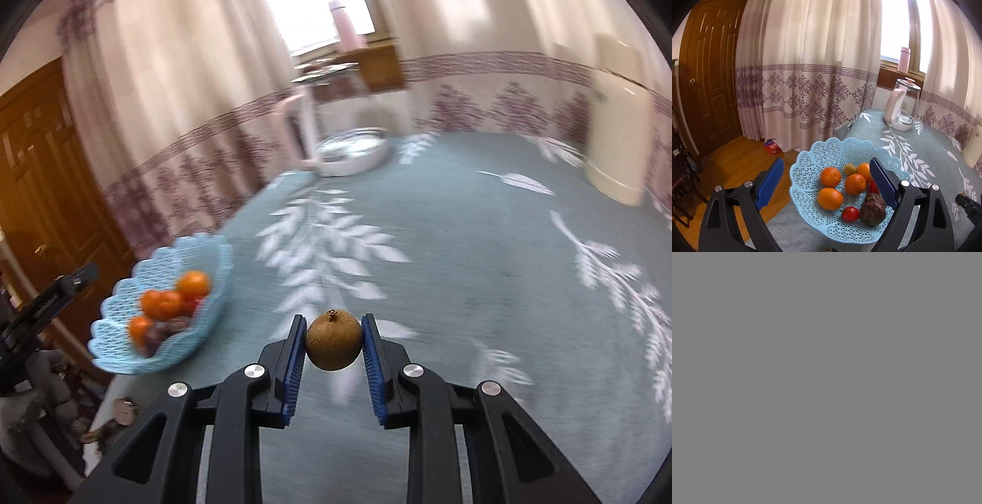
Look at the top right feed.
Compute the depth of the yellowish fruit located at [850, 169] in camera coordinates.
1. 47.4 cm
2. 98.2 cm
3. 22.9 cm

3

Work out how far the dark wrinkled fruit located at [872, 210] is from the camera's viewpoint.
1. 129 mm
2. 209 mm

1

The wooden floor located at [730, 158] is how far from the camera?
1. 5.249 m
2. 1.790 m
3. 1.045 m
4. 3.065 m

3

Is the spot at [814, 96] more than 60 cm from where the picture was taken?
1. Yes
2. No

1

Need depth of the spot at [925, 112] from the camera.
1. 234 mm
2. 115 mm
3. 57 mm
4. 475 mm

4

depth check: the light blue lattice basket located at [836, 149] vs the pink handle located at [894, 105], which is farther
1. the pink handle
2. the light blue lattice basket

1

